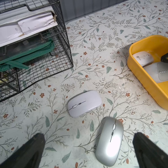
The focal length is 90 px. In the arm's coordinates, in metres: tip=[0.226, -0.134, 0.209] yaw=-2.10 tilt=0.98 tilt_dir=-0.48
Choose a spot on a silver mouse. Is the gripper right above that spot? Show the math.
Silver mouse: at (109, 141)
Going straight down, the gripper lands at: (92, 138)
Gap right in the image ~ 0.047 m
Gap up in the image ~ -0.006 m
Image right, in the arm's axes = (cos(yaw), sin(yaw)) = (cos(-2.10), sin(-2.10)) = (-0.505, -0.863)
Image up, in the arm's axes = (-sin(yaw), cos(yaw)) = (0.863, -0.505)
Move = gap right * image right + gap up * image up = 0.047 * (-0.505, -0.863) + (-0.006) * (0.863, -0.505) = (-0.029, -0.038) m
Goal = tip + move = (0.226, -0.134) + (-0.029, -0.038) = (0.197, -0.172) m
Length of the move = sqrt((-0.029)**2 + (-0.038)**2) = 0.048 m
Lined up (within 0.02 m)? 0.048 >= 0.02, so no
